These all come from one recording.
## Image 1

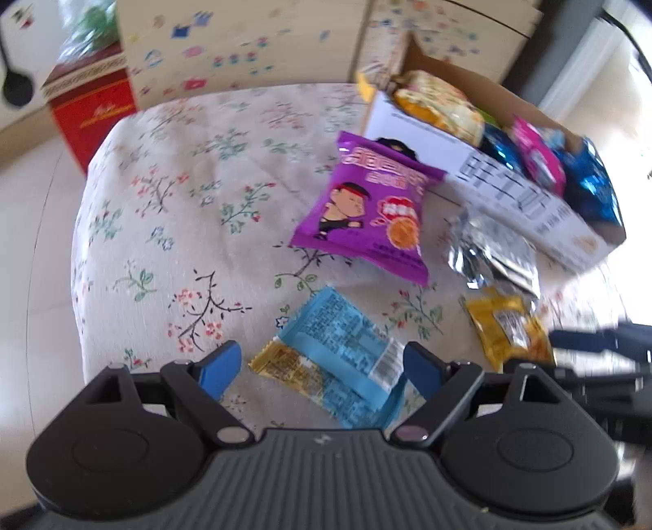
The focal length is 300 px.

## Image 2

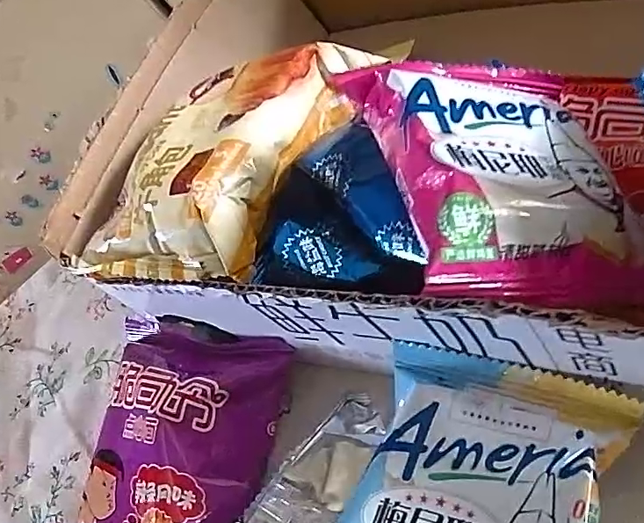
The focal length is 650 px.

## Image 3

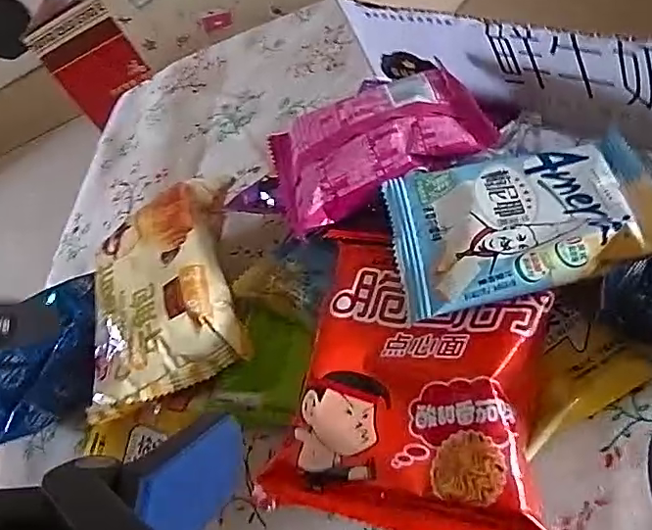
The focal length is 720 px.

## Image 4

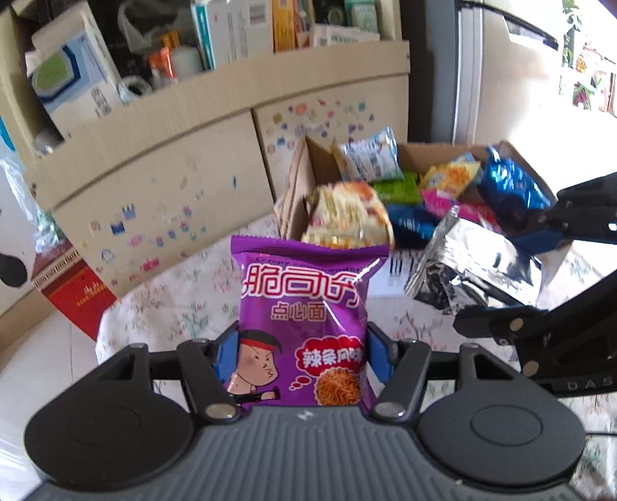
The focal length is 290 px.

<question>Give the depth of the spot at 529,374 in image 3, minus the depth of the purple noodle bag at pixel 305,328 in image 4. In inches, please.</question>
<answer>3.2 inches</answer>
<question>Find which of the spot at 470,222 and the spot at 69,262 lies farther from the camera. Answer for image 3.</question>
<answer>The spot at 69,262</answer>
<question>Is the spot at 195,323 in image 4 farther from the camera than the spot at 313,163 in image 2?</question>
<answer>Yes</answer>
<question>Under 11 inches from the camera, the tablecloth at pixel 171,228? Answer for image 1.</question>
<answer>Yes</answer>
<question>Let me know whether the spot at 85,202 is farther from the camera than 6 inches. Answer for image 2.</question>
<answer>Yes</answer>
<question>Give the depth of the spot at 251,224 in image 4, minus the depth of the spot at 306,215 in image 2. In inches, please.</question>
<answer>6.9 inches</answer>
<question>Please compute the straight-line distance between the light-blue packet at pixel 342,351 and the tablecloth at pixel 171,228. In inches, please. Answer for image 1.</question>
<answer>5.7 inches</answer>
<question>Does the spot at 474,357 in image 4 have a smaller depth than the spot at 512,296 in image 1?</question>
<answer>Yes</answer>
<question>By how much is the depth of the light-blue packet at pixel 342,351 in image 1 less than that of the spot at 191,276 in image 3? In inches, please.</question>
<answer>5.0 inches</answer>
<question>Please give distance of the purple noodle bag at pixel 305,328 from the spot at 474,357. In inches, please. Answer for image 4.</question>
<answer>2.9 inches</answer>
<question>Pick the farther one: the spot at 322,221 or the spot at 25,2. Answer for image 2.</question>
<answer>The spot at 25,2</answer>
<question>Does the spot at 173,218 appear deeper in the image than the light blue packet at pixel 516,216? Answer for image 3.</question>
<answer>Yes</answer>
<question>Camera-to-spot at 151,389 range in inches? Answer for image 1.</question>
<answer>3.1 inches</answer>
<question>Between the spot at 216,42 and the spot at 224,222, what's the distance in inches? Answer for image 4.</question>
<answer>9.0 inches</answer>
